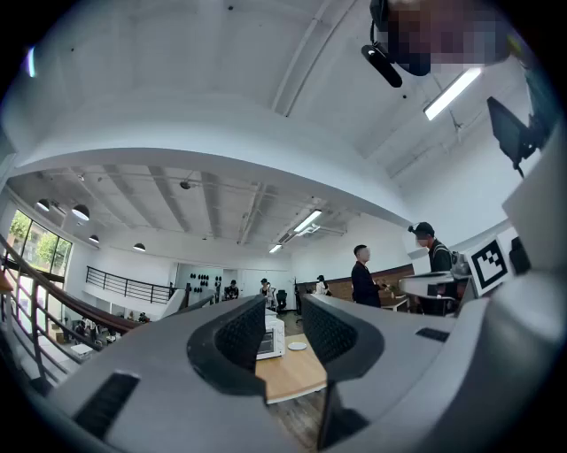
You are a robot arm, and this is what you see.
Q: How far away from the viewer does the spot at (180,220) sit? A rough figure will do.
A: It's 479 centimetres away.
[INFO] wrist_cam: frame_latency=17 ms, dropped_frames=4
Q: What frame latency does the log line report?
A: The log line reports a frame latency of 17 ms.
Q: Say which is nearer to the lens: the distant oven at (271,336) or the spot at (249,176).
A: I'd say the distant oven at (271,336).
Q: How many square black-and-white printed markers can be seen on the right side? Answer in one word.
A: One
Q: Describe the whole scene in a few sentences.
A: This is a wide fisheye view of a large, bright indoor space with white walls and a high white ceiling with lights. The gripper's dark fingers are in the foreground, with a wooden surface holding a white appliance visible between them. Several people are standing further back, and there are dark railings and windows on the left.
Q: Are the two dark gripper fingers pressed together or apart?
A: The two dark fingers are apart, with a gap between them.
